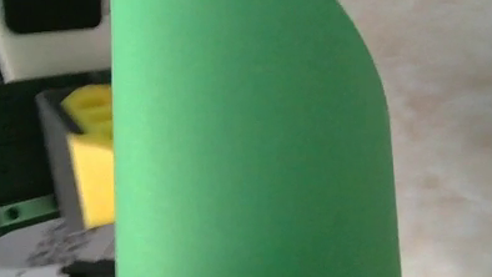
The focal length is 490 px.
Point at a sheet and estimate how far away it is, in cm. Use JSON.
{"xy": [254, 225], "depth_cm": 7.5}
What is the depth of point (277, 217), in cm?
7.5
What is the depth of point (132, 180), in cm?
8.1
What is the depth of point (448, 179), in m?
0.385
